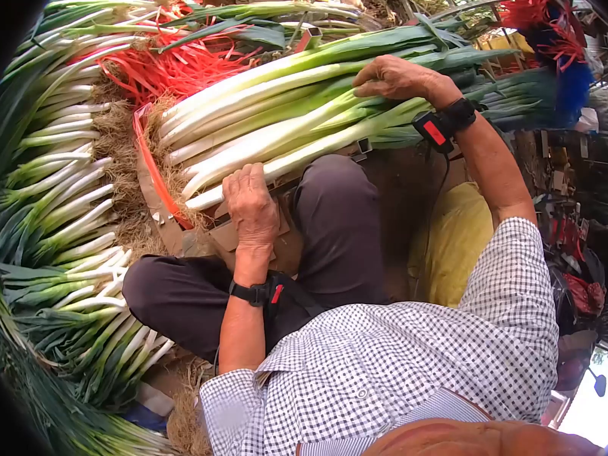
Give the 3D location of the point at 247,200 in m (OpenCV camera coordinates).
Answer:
(-0.087, -0.043, 0.355)

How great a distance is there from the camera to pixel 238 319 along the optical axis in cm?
35.3

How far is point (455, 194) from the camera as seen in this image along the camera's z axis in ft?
2.973

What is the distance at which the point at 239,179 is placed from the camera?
0.369m

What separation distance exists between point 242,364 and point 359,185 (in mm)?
354

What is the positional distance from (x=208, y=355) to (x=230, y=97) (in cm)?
50.6

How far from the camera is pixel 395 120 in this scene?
1.240 feet

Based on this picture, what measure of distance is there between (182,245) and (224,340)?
447mm

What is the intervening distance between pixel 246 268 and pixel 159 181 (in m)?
0.227

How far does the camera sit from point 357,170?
1.112 feet

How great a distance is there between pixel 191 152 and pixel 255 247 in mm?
233

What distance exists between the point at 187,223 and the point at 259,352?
256 millimetres

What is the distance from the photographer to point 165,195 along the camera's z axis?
0.361m

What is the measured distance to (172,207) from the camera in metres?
0.357

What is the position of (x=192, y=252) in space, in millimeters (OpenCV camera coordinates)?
(-361, 77, 690)

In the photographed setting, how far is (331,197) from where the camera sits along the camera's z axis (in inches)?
13.08

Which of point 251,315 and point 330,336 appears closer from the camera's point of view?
point 330,336

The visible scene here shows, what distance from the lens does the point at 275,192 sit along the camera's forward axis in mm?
763

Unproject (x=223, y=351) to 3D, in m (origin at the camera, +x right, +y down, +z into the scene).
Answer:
(-0.145, 0.214, 0.349)
